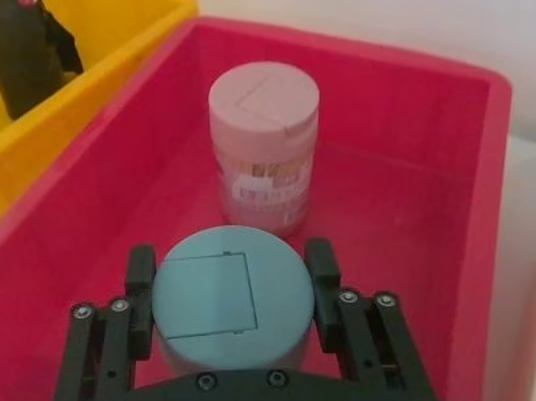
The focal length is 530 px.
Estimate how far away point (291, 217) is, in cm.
25.6
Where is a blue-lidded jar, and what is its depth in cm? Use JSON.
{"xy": [224, 300], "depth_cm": 15.4}
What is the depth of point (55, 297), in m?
0.24
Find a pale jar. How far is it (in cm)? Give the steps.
Location: (264, 148)
Edge pixels: (214, 148), (315, 148)
Apparent size = 315 - 214 = 101 px
True size: about 4.5 cm
Depth = focal length * true size / apparent size = 530 * 4.5 / 101 = 23.6 cm
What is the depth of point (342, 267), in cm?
25.7
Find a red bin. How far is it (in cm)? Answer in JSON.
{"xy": [424, 116], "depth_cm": 27.5}
